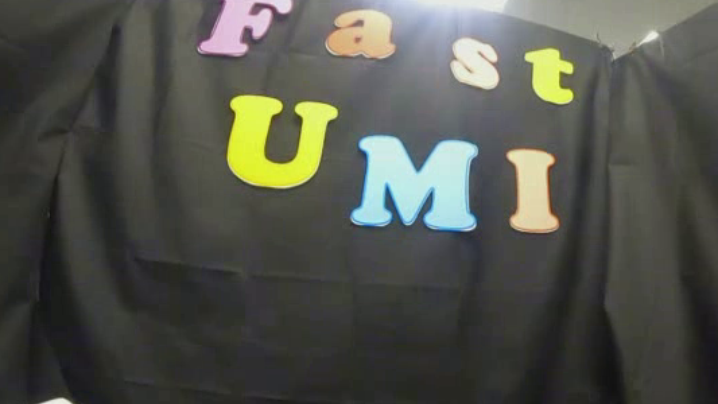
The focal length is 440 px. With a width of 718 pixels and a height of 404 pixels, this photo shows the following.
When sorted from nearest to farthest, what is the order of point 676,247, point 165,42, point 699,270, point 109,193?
1. point 699,270
2. point 676,247
3. point 109,193
4. point 165,42

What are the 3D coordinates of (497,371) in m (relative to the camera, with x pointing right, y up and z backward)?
(0.397, -0.568, -1.160)

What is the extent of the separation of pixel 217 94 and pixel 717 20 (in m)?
1.706

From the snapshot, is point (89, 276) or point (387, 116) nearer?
point (89, 276)

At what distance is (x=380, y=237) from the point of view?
1.272 metres

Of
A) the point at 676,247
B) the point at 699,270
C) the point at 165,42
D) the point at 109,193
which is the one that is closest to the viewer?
the point at 699,270

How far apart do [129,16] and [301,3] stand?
651 millimetres

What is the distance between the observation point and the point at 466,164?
1366 mm

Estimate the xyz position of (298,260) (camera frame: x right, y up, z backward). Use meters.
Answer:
(-0.173, -0.185, -1.226)

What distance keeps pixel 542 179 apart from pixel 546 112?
316 millimetres

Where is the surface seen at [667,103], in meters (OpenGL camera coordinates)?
(1.015, 0.422, -1.200)

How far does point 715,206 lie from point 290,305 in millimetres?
1216

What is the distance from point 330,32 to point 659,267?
1391mm

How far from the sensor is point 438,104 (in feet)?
4.692

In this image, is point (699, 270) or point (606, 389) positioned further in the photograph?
point (606, 389)

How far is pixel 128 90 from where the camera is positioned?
124.7 centimetres

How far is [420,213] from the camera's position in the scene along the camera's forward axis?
1307mm

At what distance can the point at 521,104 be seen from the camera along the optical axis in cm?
146.8

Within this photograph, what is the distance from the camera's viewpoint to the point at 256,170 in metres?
1.301

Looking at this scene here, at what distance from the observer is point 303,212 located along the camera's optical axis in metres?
1.277

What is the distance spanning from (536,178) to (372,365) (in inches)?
33.50

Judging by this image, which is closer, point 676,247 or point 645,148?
point 676,247

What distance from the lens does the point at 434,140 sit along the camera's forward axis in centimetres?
138.7
